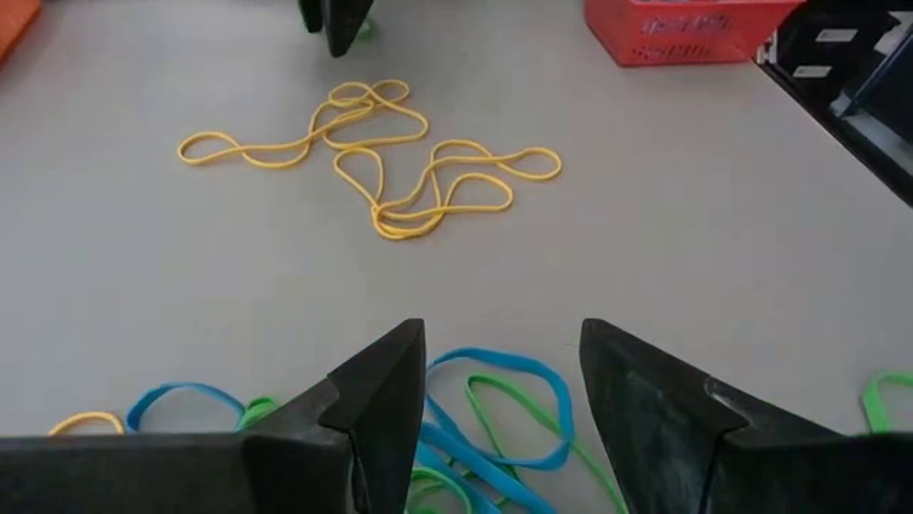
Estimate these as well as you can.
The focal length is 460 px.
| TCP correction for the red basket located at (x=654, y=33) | 14 centimetres to the right, 10 centimetres up. |
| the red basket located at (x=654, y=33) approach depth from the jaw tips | 31 centimetres. |
